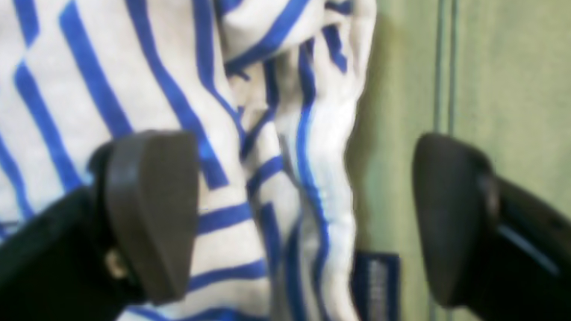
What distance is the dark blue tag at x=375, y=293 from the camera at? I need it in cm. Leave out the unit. 14.9
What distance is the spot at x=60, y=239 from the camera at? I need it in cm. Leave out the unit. 6.8
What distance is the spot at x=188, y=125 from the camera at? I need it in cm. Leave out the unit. 11.9
